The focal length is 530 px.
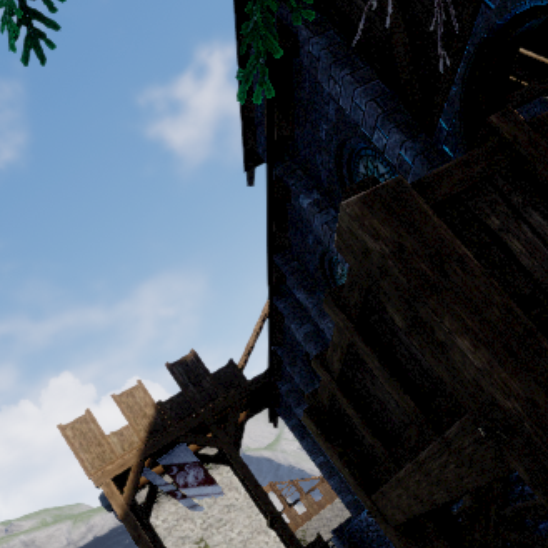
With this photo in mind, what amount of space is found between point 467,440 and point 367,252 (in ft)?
3.36

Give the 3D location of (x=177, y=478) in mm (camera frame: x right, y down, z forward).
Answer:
(-3289, 7209, 18619)

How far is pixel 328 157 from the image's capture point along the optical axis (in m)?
9.31

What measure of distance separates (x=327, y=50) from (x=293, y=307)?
8016 mm

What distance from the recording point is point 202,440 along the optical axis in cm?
1865

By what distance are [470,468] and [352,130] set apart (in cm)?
645

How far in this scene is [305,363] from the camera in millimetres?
16612

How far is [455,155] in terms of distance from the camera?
6348 mm

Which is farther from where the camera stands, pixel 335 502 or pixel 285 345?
pixel 335 502

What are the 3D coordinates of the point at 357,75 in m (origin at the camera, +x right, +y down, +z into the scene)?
(1.12, -2.45, 7.17)

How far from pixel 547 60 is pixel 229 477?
145 ft

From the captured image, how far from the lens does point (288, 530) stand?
17.0 m

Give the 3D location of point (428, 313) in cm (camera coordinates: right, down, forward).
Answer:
(64, 17, 213)

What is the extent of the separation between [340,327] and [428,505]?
4.42 feet

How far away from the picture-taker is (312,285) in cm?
1251

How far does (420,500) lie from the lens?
11.0ft

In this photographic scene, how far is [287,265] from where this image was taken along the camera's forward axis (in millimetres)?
12776

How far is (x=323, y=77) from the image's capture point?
24.8 ft

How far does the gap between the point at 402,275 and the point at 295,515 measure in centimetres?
5376
